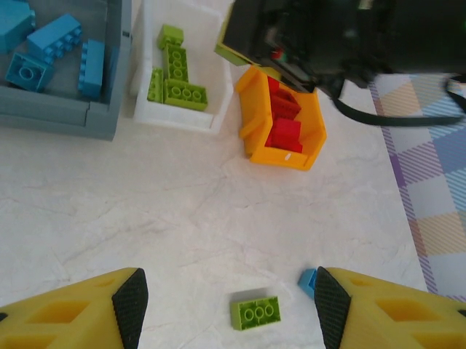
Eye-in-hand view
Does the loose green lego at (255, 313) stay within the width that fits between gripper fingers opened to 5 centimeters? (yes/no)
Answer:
Yes
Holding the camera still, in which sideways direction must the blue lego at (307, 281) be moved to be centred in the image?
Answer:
Left
